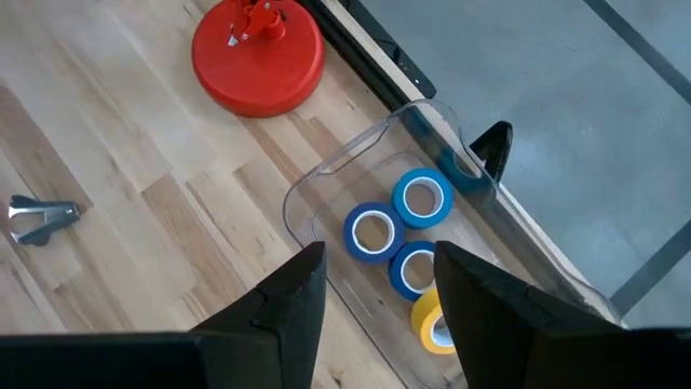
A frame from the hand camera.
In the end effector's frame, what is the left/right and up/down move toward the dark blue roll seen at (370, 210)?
0.8 cm to the right, 8.3 cm down.
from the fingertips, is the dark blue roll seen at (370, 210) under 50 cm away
Yes.
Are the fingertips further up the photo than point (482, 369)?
Yes.
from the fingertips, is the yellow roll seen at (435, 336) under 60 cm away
Yes.
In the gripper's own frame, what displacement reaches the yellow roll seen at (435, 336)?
6.7 cm to the right, 18.0 cm down, 16.0 cm forward.
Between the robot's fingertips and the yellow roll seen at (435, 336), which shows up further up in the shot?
The robot's fingertips.
